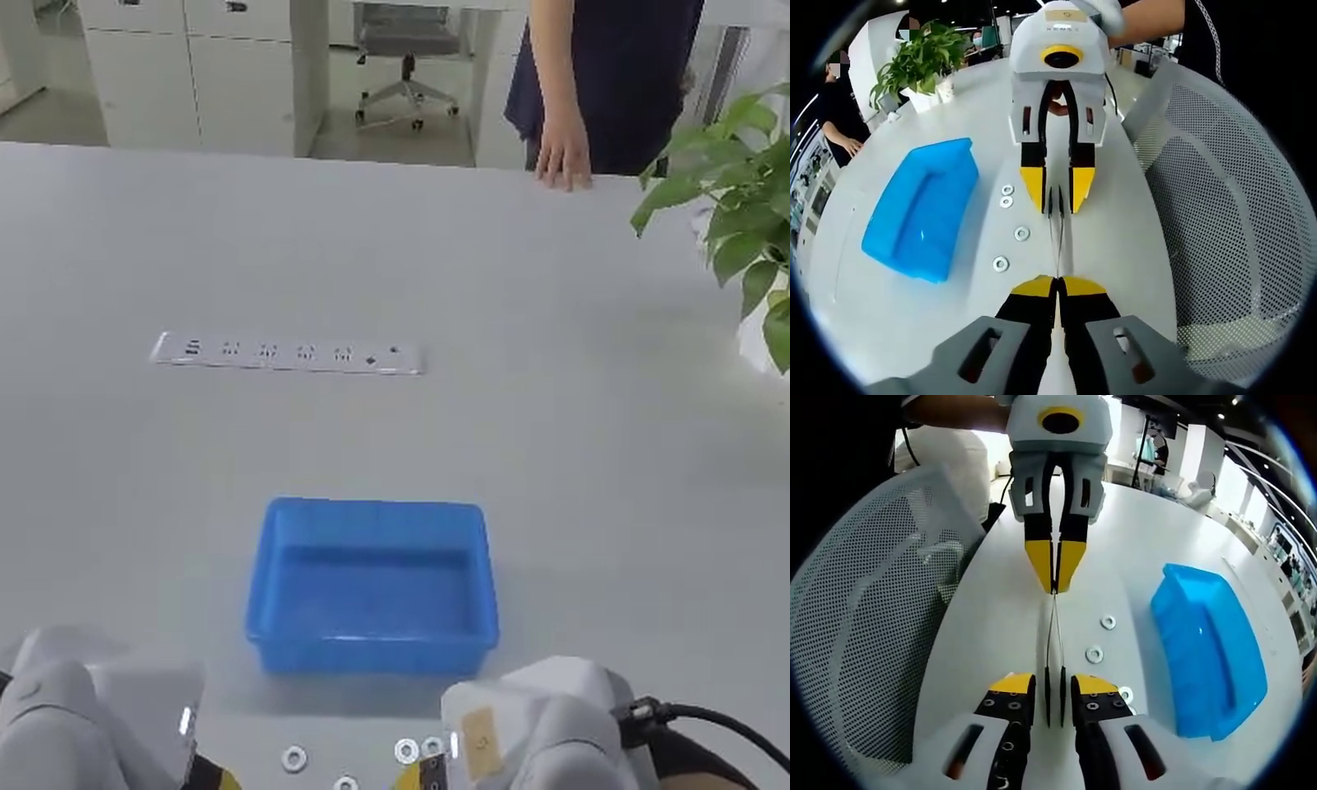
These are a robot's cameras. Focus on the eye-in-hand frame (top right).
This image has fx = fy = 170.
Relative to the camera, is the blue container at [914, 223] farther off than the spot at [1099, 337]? yes
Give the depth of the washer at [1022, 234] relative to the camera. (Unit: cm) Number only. 16.7
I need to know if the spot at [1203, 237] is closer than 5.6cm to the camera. no
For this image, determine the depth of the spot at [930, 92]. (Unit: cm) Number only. 36.0
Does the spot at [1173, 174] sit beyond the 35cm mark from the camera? no
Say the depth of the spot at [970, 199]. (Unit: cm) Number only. 19.4
